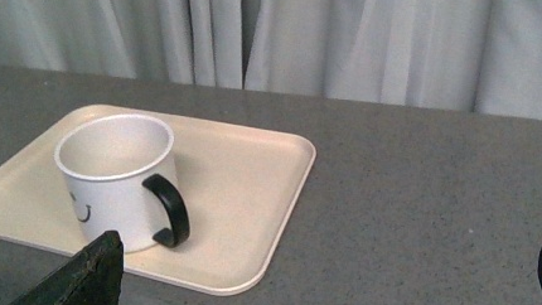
If you stood where the camera is, facing the same way, which way, left or right, would you turn your head to look straight at the handle?

Left

Would the centre of the photo get closer to the mug if the mug were nudged slightly rightward?

Yes

If the camera were level and pointing due north, would the mug be toward the west or east?

West

